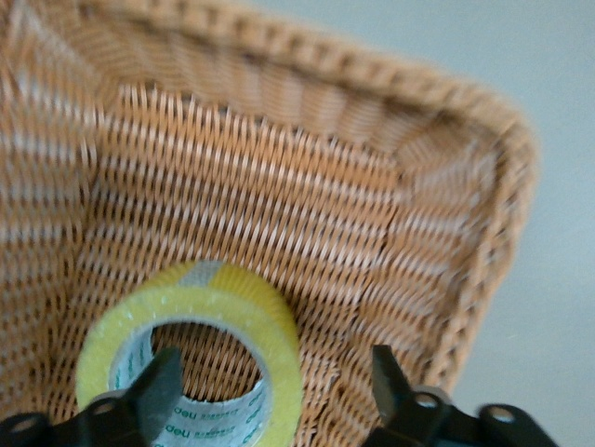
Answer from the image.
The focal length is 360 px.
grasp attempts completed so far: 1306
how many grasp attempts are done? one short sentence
1306 grasp attempts have been completed so far.
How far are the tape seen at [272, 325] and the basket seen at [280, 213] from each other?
70 mm
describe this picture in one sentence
A yellowish roll of tape sits in a tan woven basket on a pale surface, with two black gripper fingers at the bottom of the view.
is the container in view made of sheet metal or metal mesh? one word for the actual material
Wicker
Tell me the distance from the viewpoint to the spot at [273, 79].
173 mm
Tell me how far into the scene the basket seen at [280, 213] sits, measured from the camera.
213 mm
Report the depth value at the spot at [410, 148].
195 mm
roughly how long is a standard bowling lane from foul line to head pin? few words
About 18 m (60 ft)
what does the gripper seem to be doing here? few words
Picking or placing a tape roll
